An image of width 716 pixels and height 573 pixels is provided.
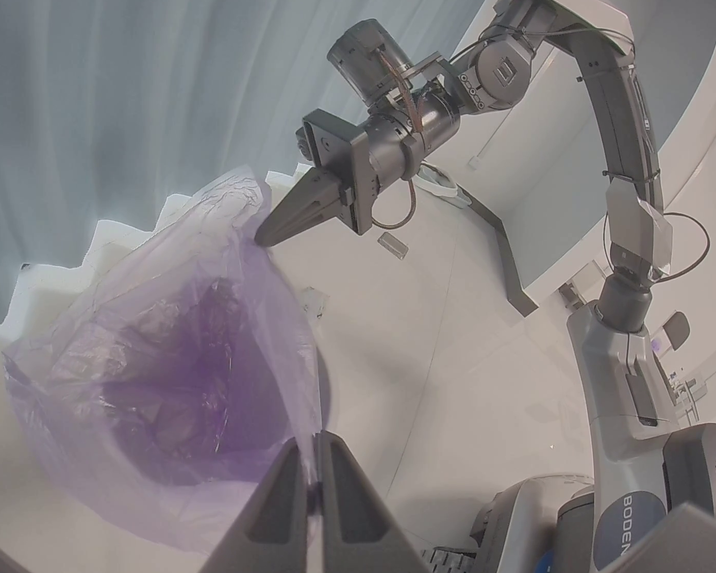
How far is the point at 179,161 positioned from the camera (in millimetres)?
511

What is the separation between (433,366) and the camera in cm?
70.4

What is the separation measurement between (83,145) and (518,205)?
8.143ft

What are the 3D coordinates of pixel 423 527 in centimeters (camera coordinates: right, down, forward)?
(14.4, 44.7, 39.4)

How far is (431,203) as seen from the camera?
167.7 cm

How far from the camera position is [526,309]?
4.131 ft

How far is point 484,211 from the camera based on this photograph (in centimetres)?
215.0

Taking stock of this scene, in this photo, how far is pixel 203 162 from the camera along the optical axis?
1.804 feet

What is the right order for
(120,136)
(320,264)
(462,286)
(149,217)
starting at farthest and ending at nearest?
(462,286)
(320,264)
(149,217)
(120,136)

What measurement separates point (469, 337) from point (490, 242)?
1.17 meters

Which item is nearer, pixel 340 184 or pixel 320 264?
pixel 340 184

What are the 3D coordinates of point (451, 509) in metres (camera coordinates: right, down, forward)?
(0.215, 0.452, 0.447)

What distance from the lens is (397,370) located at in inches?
24.71

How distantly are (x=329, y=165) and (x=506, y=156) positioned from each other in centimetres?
223.0

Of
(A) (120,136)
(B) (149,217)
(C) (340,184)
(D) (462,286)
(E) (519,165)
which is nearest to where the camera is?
(C) (340,184)

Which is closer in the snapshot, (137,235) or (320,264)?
(137,235)

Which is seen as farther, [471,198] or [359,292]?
[471,198]

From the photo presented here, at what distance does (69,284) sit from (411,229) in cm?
122.7

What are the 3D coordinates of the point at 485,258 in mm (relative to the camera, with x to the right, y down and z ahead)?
(737, -162, 1510)

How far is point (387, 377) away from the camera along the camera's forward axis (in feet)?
1.96

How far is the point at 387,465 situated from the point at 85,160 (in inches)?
30.83

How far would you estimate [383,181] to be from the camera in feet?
0.74

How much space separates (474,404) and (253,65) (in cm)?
101.2
